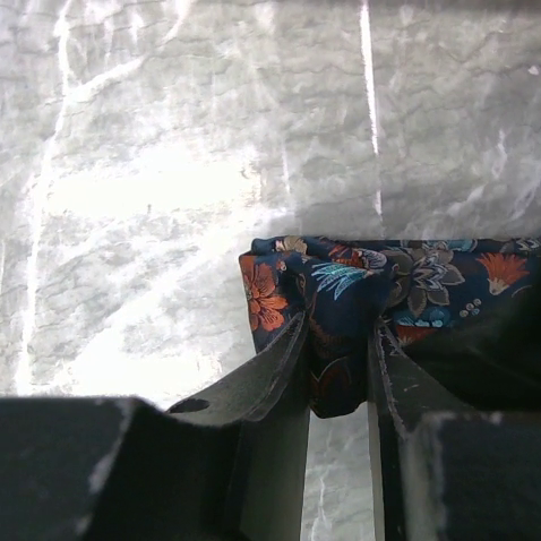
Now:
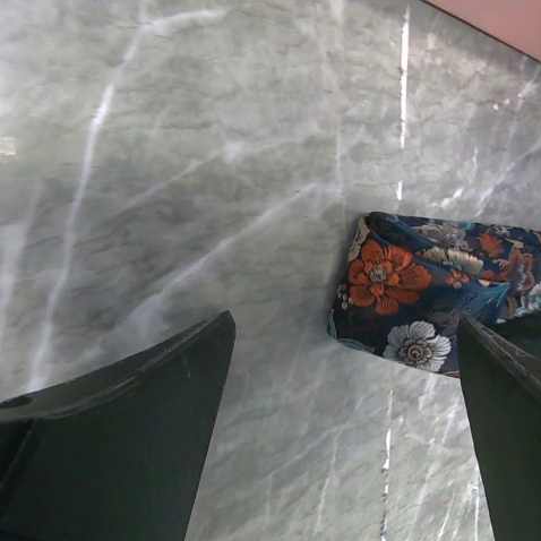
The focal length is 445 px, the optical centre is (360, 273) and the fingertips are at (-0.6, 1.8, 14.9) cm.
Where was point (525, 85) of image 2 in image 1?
out of view
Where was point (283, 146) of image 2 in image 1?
[218, 178]
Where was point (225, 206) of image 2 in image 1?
[164, 246]
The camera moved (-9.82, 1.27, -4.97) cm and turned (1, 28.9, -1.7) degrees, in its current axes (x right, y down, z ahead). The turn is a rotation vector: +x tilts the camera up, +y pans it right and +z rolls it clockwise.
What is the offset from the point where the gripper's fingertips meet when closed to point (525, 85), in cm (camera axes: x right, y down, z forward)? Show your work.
Same point in image 1: out of view, so can't triangulate
Estimated depth ≈ 25.8 cm
Right of the camera ≈ 9.7 cm
Down from the camera ≈ -11.0 cm
From the fingertips = (right, down, depth) - fingertips = (9.7, -11.0, 25.8) - (-0.6, 1.8, 14.9) = (10.3, -12.8, 10.9) cm
Between the fingers? no
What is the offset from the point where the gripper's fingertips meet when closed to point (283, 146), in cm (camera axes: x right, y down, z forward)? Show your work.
Same point in image 1: (218, 178)
Lens distortion: small
Without the rotation = (218, 178) rotated by (-1, -28.9, 1.7) degrees = (-104, 142)
Disparity in x = -104 - 283 = -387 px
Pixels from centre = -104 - 360 = -464 px
Depth = (focal length · move right - pixels from centre · move ahead) / disparity = (445 · (-9.82) - (-464) · (-4.97)) / (-387) = (-4369.9 - 2306.08) / (-387) = -6675.98 / (-387) = 17.3 cm
Right of the camera = (x - centre x) · depth / focal length = (283 - 360) · 17.3 / 445 = -3.0 cm
Down from the camera = (y - centre y) · depth / focal length = (146 - 273) · 17.3 / 445 = -4.9 cm
From the fingertips = (right, down, depth) - fingertips = (-3.0, -4.9, 17.3) - (-0.6, 1.8, 14.9) = (-2.4, -6.7, 2.4) cm
Between the fingers? no
